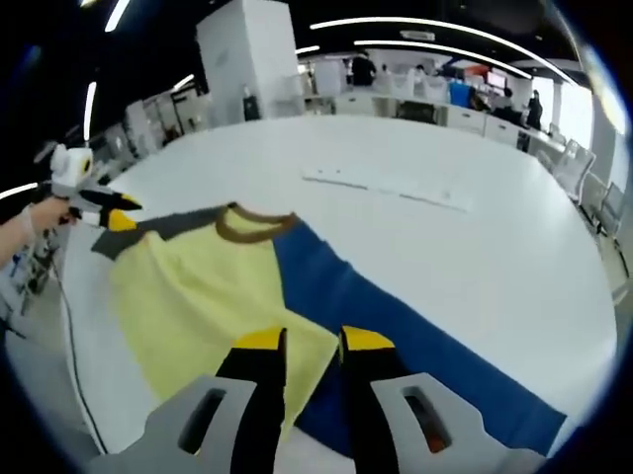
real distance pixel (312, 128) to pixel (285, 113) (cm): 237.6
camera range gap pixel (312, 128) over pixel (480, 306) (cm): 52.2
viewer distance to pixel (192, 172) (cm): 53.6
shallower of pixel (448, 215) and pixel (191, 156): pixel (448, 215)
